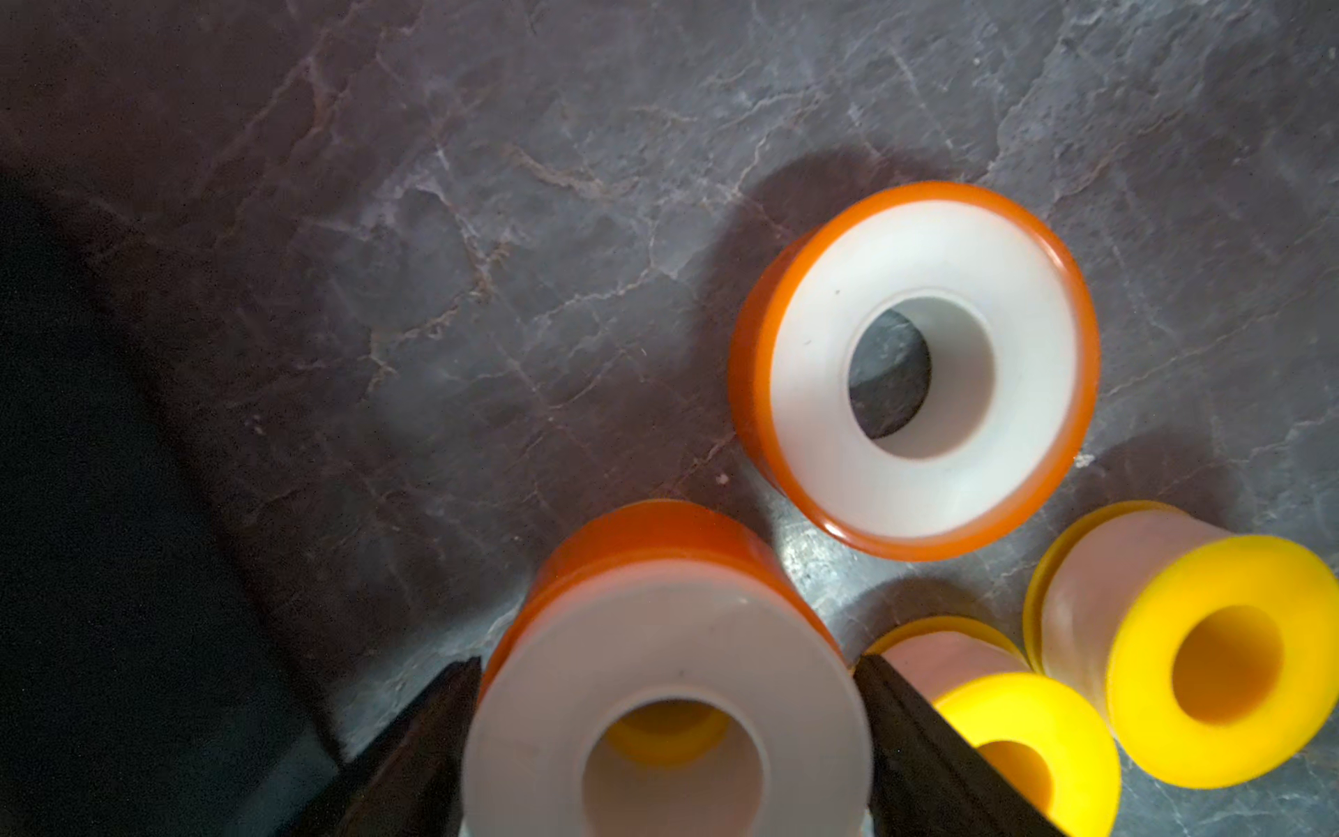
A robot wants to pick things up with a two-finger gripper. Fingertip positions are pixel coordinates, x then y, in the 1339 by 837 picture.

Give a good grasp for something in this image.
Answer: [[850, 568], [910, 165]]

